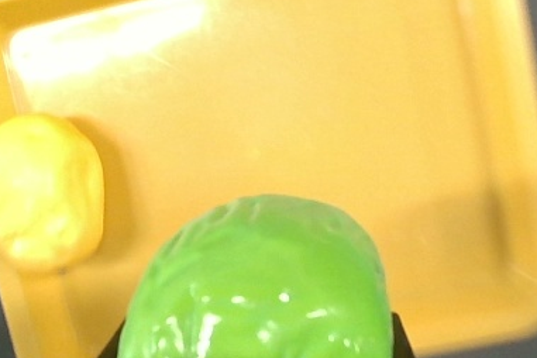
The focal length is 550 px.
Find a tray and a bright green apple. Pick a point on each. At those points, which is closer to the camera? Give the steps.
Tray: pixel (298, 93), depth ≈ 33.0 cm
Bright green apple: pixel (254, 341), depth ≈ 11.1 cm
Compare the depths: 11.1 < 33.0
Closer: bright green apple
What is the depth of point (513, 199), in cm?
31.8
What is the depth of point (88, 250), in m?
0.30
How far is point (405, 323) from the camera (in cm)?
32.7
